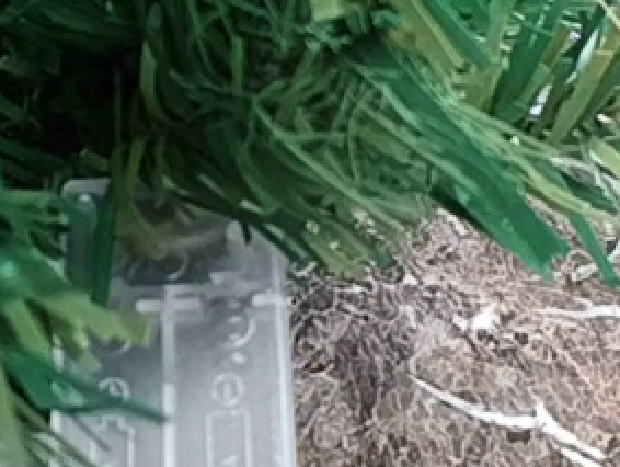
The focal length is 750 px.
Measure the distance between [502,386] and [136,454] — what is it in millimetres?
178

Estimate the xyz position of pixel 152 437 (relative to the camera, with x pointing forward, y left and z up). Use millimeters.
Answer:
(94, 20, -27)

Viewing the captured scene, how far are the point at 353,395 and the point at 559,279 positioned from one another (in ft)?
0.330

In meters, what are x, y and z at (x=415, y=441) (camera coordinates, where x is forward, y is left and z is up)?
(0.227, -0.034, -0.064)

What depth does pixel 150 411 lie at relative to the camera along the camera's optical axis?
93mm

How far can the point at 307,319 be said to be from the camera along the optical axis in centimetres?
25.4

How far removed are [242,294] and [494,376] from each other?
166 millimetres

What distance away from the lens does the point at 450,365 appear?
249 mm

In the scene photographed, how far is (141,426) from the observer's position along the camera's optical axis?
94 millimetres

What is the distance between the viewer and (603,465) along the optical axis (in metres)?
0.229

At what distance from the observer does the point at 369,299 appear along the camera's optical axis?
264 millimetres

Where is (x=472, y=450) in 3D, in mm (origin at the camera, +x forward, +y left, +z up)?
(228, -52, -67)

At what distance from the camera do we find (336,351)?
9.71 inches

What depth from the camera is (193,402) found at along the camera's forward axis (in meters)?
0.097

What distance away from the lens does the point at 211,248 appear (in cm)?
10.5
